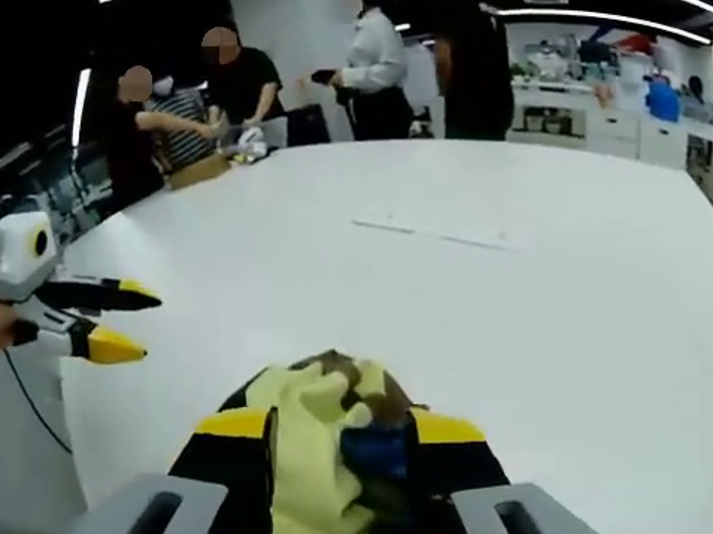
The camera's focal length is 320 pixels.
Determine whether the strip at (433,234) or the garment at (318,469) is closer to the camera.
the garment
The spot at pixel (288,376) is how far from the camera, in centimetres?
22.0 centimetres
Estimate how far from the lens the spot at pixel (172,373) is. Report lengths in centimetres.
32.4 centimetres
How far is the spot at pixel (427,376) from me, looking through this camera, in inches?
10.5 inches
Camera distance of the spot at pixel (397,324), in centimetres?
33.2 centimetres
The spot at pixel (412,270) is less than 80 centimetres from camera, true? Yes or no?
yes
